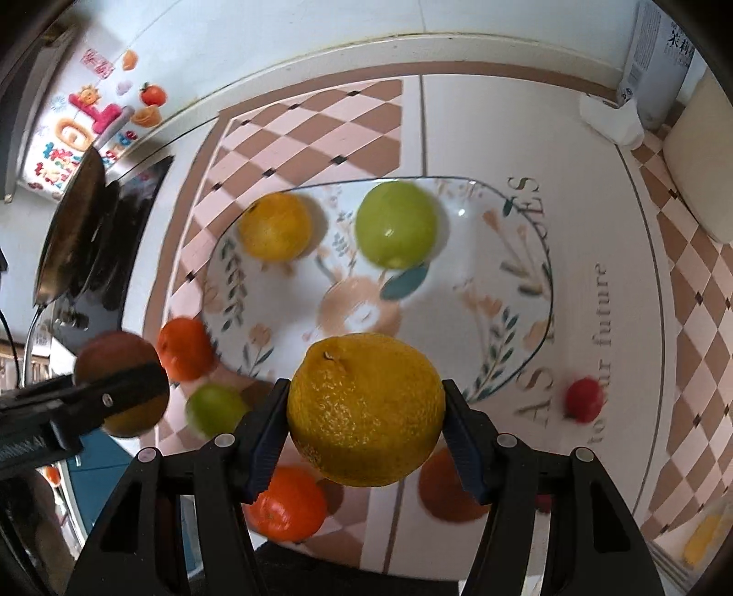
> Using a heat-style depth colormap where near is light and far is dark, would the green apple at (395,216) or the large yellow fruit at (367,398) be the darker patch? Answer the green apple or the large yellow fruit at (367,398).
the green apple
> To bring the brown fruit at (136,352) toward the large yellow fruit at (367,398), should the gripper drag it leftward in the image?
no
> A robot ignoring depth compares the image sizes of the green apple and the brown fruit at (136,352). Would it underestimate or overestimate the true size of the brown fruit at (136,352) relative to the green apple?
overestimate
> Would a hand coming straight in from the right edge of the frame pass the green apple's horizontal position before reaching the brown fruit at (136,352)'s?
yes
